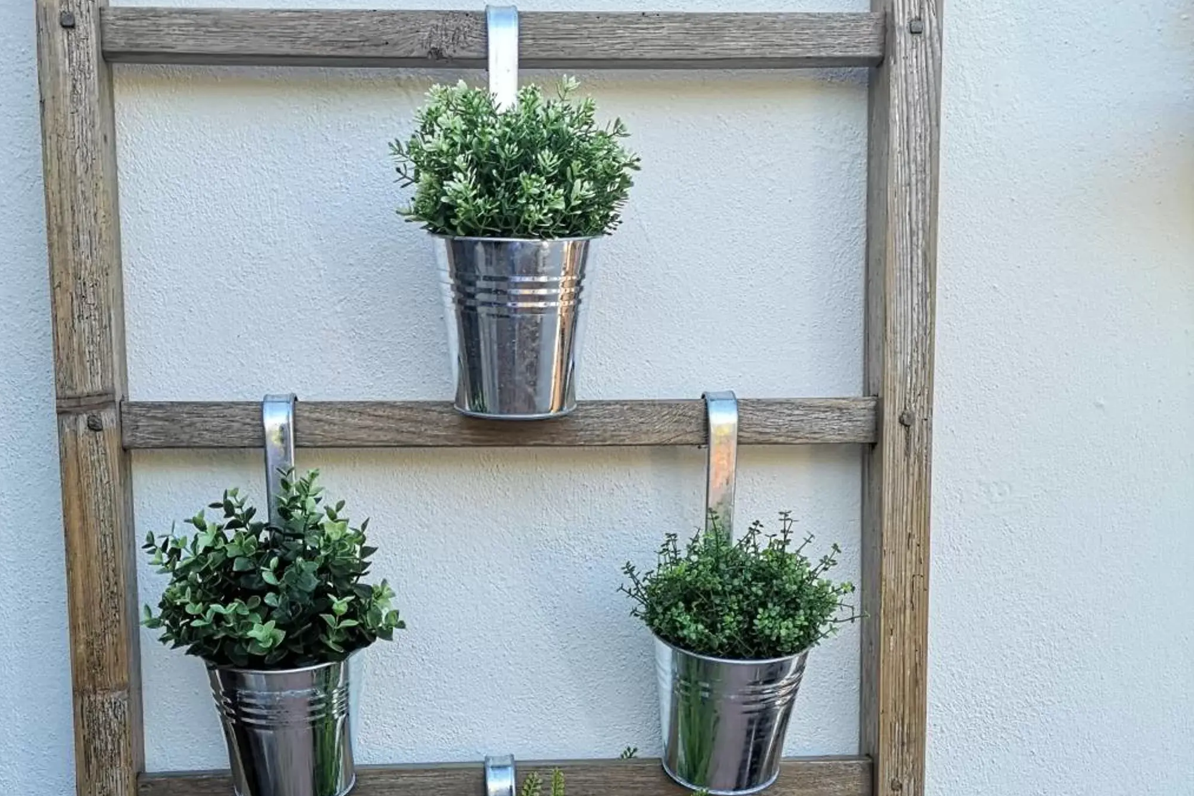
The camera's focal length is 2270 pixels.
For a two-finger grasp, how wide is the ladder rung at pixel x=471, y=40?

Maybe 0.04m.

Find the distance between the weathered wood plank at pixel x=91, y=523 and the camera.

Maybe 1.52m.

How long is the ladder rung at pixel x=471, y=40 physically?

0.52m end to end.

